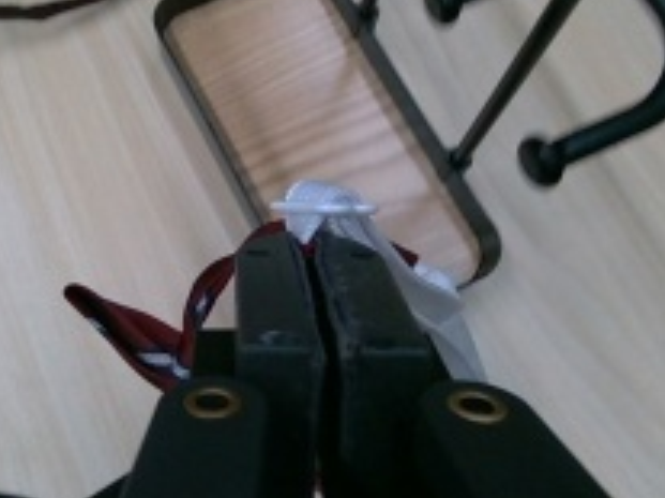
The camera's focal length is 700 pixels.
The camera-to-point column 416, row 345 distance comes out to 0.077 m.
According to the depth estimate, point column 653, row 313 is 0.372 m from the camera.
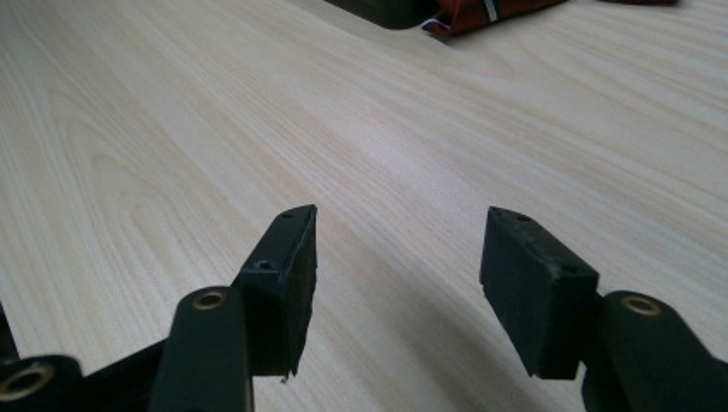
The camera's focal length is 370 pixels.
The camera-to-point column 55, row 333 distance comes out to 0.160 m.
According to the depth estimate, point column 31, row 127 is 0.231 m from the camera.
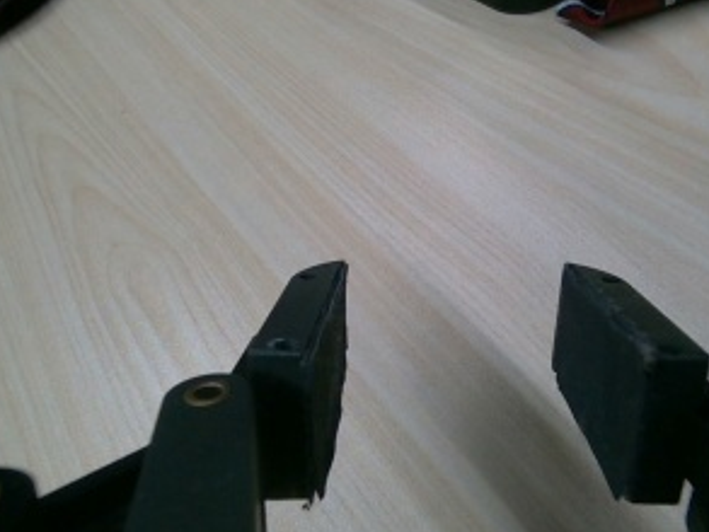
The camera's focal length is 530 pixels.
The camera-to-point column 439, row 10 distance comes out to 0.198 m.
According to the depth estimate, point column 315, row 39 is 0.212 m from the camera.
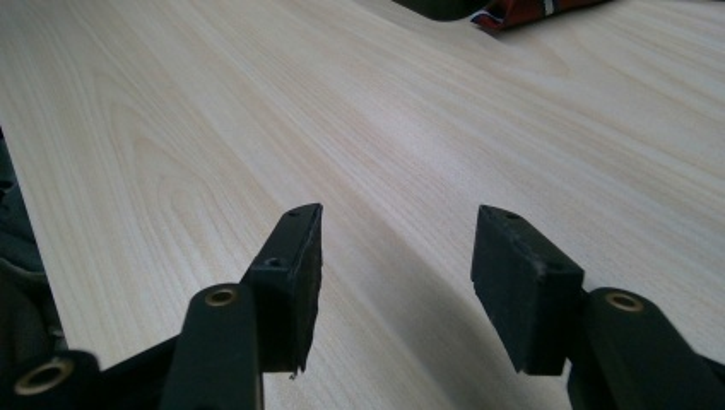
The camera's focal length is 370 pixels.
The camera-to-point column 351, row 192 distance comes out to 0.161 m.
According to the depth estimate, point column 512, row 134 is 0.156 m from the camera.
